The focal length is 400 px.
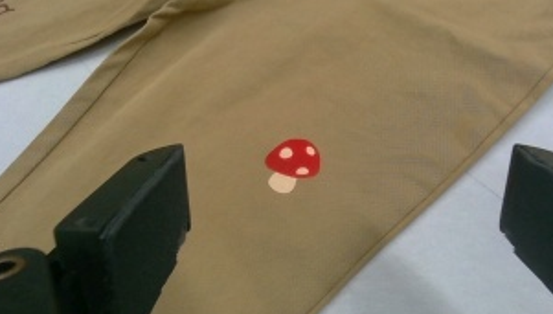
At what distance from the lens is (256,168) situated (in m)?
0.179

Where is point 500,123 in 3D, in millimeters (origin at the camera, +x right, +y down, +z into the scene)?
(102, -15, 173)

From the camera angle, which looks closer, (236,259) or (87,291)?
(87,291)

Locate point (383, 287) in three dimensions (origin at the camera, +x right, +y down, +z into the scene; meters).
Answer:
(0.039, 0.048, 0.145)

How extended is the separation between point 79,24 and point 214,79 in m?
0.105

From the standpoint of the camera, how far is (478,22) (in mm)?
199

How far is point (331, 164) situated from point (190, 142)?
0.066 meters

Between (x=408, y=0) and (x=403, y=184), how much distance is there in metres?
0.112

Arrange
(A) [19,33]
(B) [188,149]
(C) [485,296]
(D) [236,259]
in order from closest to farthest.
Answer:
1. (C) [485,296]
2. (D) [236,259]
3. (B) [188,149]
4. (A) [19,33]

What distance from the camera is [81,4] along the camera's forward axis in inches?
10.20

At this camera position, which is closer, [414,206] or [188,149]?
[414,206]

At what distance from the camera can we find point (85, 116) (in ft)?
0.663

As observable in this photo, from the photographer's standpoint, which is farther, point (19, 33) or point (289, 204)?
point (19, 33)

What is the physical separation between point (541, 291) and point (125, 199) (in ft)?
0.461

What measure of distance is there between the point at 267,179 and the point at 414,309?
78 millimetres

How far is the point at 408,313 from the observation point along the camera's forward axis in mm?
139

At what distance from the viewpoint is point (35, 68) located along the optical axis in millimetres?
232

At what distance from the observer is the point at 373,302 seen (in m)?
0.143

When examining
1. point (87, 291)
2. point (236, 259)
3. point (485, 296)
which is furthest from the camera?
point (236, 259)

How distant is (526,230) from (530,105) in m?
0.116

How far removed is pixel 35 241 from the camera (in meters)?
0.174

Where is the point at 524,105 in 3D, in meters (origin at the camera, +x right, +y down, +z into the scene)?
(0.115, -0.024, 0.175)

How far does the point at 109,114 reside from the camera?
0.661 feet
